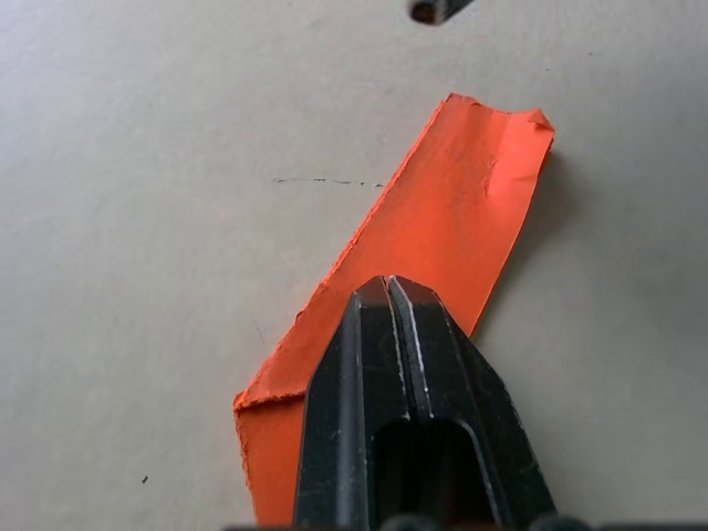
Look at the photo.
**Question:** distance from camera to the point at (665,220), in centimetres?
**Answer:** I'd estimate 12 cm.

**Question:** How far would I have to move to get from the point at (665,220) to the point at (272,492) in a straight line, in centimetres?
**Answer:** Estimated: 12 cm.

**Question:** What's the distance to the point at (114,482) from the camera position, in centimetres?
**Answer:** It's about 8 cm away.

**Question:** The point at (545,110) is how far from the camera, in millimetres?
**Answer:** 139 mm from the camera.

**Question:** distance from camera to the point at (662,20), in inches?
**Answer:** 6 in or so.

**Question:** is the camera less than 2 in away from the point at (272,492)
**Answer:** nope

